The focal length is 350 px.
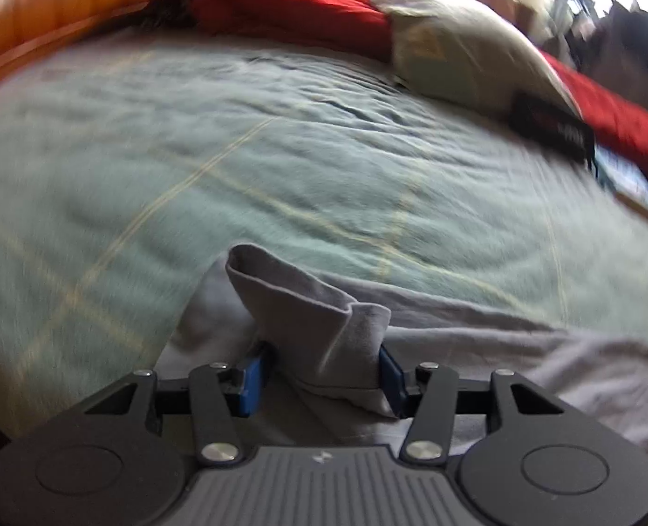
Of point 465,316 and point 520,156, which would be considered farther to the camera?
point 520,156

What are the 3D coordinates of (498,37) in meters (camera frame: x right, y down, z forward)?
(0.364, -0.471, 0.543)

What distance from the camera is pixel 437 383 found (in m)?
0.090

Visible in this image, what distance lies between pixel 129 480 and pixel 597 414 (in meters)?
0.258

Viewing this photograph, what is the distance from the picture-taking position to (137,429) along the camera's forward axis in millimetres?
61

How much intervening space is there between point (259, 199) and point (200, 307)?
0.360 ft

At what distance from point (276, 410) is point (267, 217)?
13.5 cm

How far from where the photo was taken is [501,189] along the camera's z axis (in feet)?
1.158

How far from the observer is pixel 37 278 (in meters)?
0.163

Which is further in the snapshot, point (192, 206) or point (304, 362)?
point (192, 206)

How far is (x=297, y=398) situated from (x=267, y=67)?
51.7 centimetres

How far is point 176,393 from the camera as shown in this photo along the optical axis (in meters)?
0.086

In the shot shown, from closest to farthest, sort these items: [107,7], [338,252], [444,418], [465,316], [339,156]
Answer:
[444,418]
[465,316]
[338,252]
[339,156]
[107,7]

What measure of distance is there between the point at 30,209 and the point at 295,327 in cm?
23.4

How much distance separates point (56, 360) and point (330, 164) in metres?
0.258

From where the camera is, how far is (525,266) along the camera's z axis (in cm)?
26.0

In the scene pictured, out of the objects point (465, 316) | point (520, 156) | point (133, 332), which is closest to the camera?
point (133, 332)

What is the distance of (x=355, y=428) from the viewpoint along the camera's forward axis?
0.146 metres

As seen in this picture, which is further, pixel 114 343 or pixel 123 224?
pixel 123 224

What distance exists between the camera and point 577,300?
0.246 metres

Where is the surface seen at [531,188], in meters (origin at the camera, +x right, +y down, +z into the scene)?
(0.265, -0.096, 0.380)

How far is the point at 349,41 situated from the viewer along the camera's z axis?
65.3 cm

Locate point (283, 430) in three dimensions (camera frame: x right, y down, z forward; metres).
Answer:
(-0.018, 0.076, 0.144)
